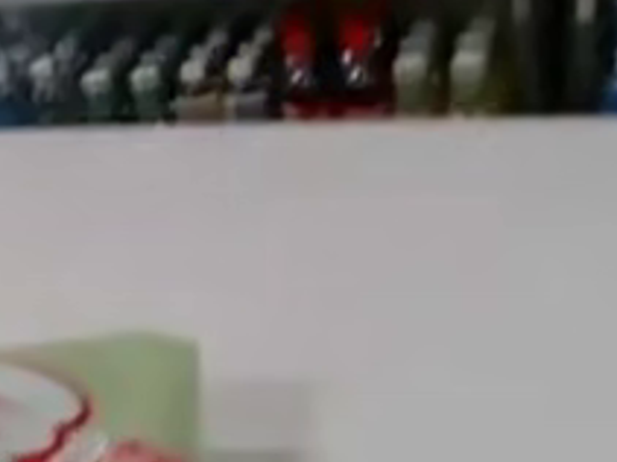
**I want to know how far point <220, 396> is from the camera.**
~15.4 inches

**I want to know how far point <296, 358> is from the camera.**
~16.2 inches

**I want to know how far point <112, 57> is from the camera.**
~49.5 inches

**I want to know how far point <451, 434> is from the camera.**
~14.2 inches

